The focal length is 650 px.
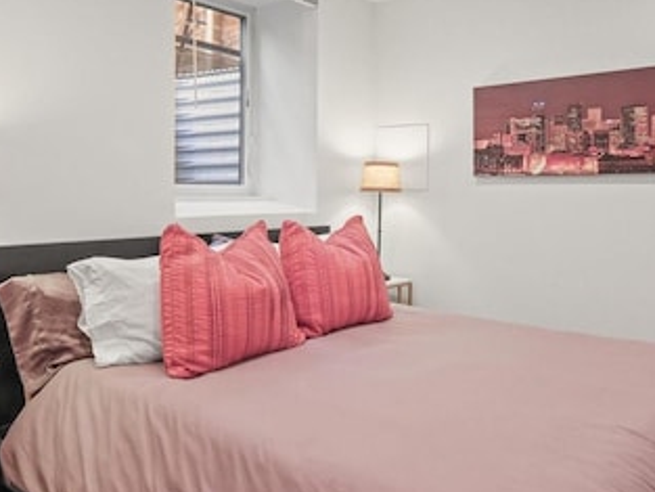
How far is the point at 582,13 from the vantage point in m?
3.18

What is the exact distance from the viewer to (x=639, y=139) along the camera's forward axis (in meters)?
2.99

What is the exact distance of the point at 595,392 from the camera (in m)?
1.82

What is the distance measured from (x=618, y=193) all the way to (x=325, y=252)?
1545 mm

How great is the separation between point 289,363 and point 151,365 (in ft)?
1.55

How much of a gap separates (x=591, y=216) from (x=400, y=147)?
134 centimetres

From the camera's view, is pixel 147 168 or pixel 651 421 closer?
pixel 651 421

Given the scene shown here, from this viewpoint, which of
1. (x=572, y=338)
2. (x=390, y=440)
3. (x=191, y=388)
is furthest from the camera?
(x=572, y=338)

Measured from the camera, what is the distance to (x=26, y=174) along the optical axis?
270cm

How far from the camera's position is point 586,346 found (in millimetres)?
2312

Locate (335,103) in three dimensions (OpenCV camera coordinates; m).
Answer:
(0.06, -0.89, 3.97)

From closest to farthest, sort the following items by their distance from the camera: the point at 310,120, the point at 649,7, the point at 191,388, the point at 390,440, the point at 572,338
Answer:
the point at 390,440 < the point at 191,388 < the point at 572,338 < the point at 649,7 < the point at 310,120

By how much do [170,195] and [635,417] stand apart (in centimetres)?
229

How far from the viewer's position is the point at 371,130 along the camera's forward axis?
423 cm

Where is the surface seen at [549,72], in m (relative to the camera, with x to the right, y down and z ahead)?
(1.22, -0.95, 3.34)

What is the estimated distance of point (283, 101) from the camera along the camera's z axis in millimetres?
3992

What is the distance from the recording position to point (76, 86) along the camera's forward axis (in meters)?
2.82

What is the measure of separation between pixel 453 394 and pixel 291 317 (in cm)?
81

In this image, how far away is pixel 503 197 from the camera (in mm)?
3587

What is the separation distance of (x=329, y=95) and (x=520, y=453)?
9.37 ft

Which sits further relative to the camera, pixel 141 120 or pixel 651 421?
pixel 141 120

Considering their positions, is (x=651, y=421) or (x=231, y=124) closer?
(x=651, y=421)

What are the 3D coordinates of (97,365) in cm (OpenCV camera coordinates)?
(-75, 39, 233)
